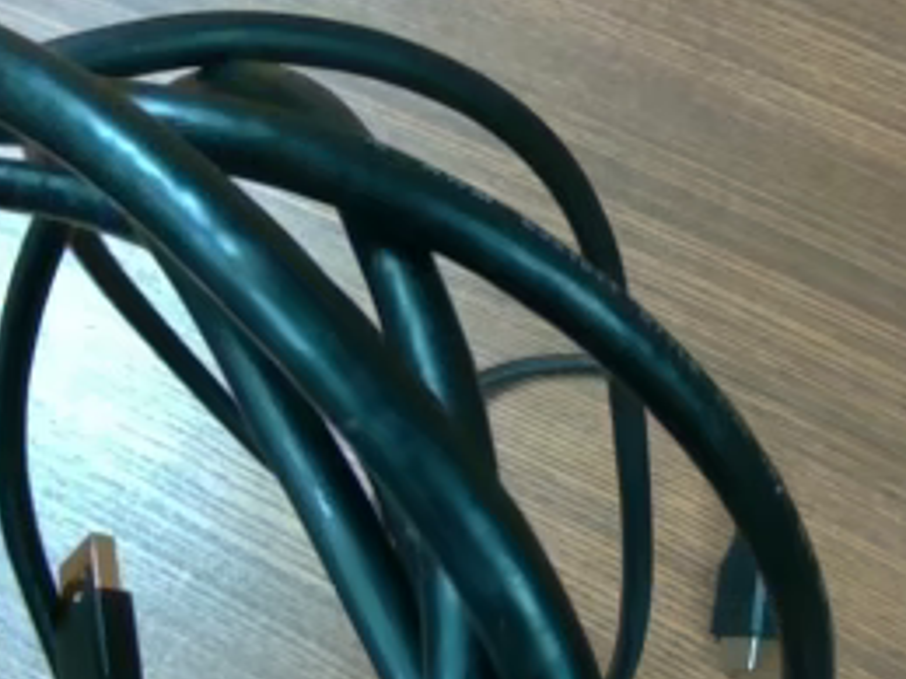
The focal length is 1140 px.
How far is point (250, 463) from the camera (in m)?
0.342
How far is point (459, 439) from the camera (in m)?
0.067
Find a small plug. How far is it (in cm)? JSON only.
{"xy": [743, 624], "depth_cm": 32.2}
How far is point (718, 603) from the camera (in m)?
0.324
